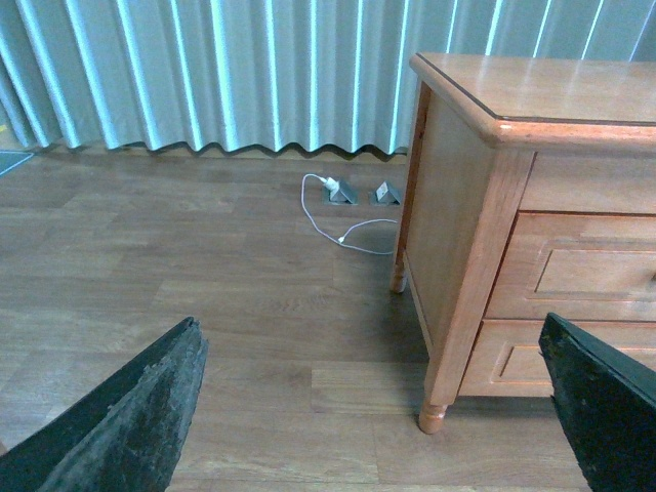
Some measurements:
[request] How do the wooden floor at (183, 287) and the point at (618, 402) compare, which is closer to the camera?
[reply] the point at (618, 402)
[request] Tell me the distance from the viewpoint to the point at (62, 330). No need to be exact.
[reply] Roughly 84 cm from the viewpoint.
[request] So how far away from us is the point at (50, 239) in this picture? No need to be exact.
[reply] Roughly 111 cm.
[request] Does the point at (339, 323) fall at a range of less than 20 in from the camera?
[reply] no
